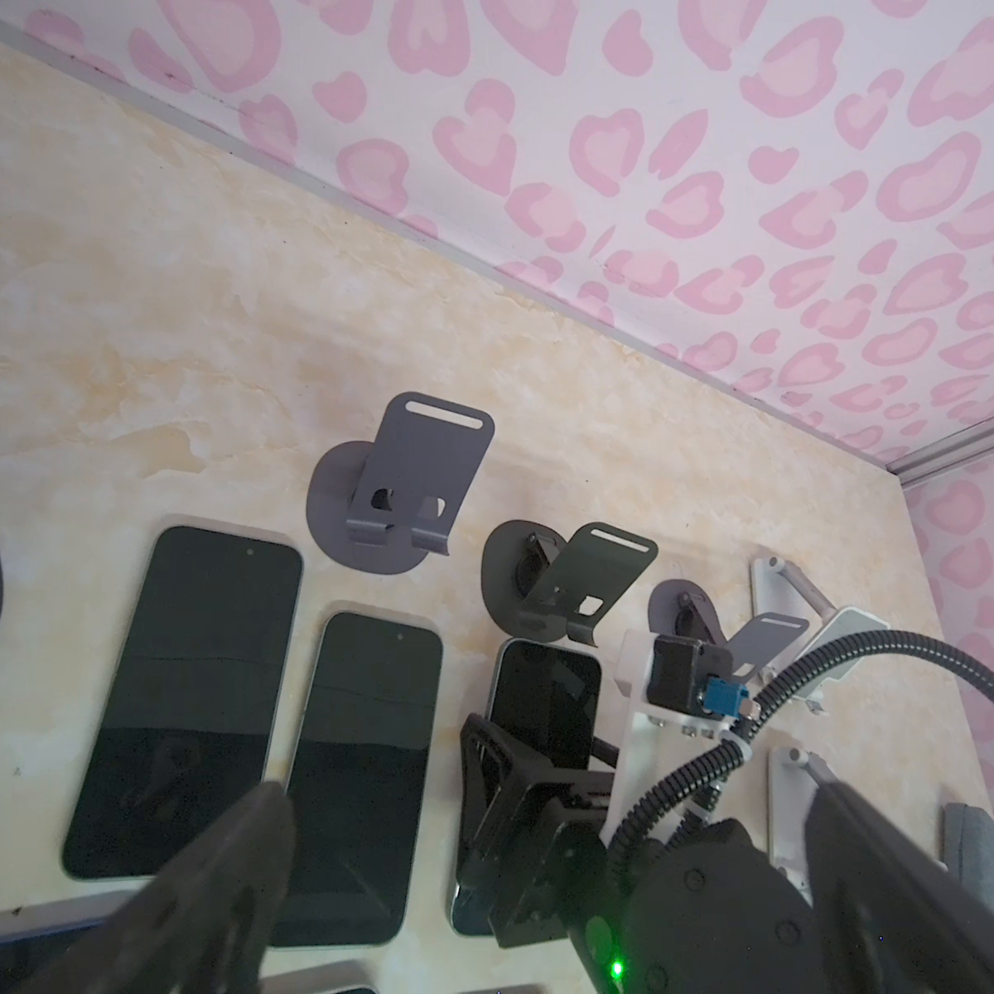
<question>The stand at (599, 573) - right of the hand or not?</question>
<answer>Yes.</answer>
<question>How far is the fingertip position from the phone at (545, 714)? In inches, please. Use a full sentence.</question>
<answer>Measured from the fingertips, the phone at (545, 714) is 10.7 inches away.</answer>
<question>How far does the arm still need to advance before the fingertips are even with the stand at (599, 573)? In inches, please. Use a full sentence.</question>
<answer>Moving straight along its axis, the tool tip reaches the level of the stand at (599, 573) after 8.7 inches.</answer>
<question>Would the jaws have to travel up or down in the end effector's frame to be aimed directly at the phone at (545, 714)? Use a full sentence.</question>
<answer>For pointing at the phone at (545, 714), the required vertical shift in the end effector's frame is down.</answer>
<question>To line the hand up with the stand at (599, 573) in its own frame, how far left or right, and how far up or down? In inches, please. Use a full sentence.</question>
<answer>The alignment correction needed for the stand at (599, 573) in the gripper's frame is 1.4 inches right and 4.0 inches down.</answer>
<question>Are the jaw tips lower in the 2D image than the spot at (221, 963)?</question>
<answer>No.</answer>
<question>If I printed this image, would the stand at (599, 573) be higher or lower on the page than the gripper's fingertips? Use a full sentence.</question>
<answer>The stand at (599, 573) is higher in the image.</answer>
